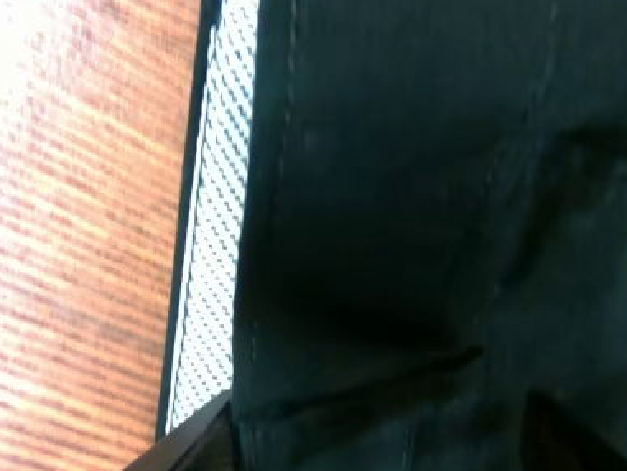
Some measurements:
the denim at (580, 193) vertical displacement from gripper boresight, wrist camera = 27mm up.
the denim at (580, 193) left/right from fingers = 42mm to the right.
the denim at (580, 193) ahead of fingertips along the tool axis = 37mm.
